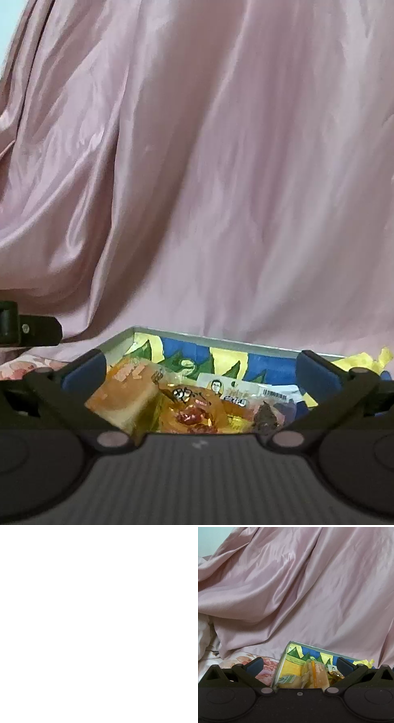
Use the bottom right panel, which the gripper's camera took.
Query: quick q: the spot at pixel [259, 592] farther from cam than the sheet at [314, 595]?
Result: nope
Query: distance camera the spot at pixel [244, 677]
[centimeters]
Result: 7.1 cm
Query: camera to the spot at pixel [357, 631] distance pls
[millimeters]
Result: 431 mm
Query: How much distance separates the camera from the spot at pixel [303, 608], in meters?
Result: 0.455 m
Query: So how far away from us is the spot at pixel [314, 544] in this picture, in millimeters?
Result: 293 mm
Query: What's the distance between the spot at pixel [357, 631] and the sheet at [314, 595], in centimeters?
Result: 23.9 cm
